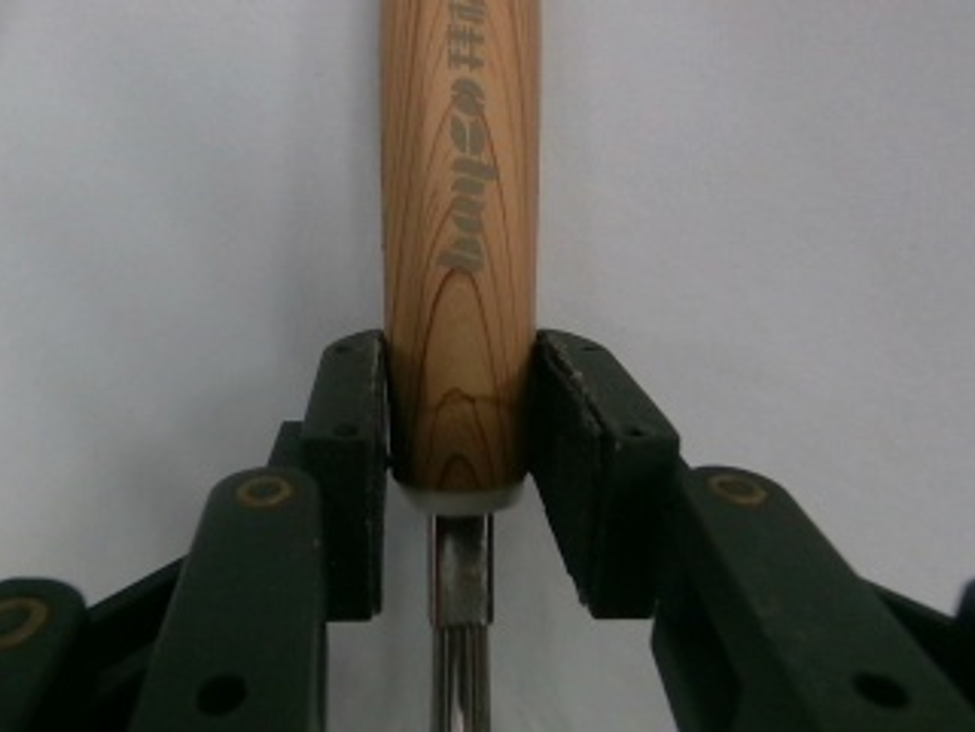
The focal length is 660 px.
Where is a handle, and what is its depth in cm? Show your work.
Pixel: (461, 44)
Endpoints: (385, 256), (534, 256)
Apparent span = 534 − 385 = 149 px
Real span ≈ 1.9 cm
Depth = focal length × real span ÷ apparent span = 660 × 1.9 ÷ 149 = 8.4 cm
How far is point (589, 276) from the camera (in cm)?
11.0
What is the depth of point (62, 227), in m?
0.110
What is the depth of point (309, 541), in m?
0.061
